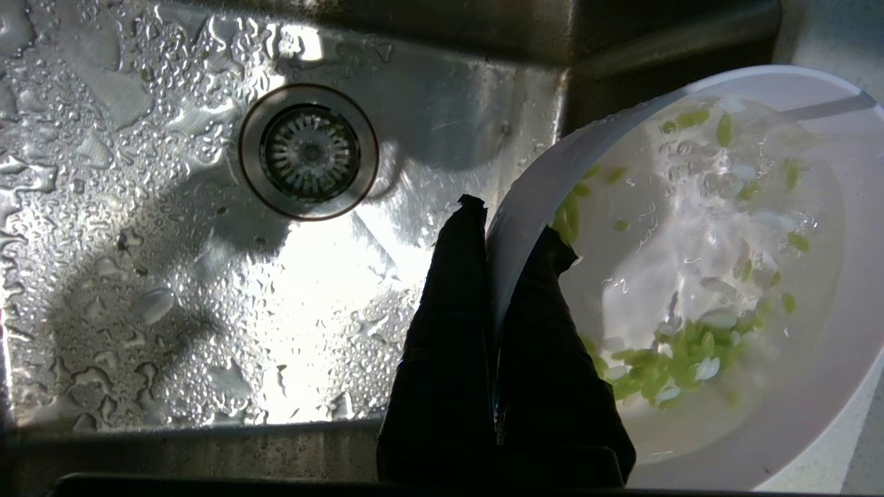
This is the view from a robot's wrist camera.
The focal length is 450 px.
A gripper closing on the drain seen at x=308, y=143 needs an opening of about 11.9 cm.
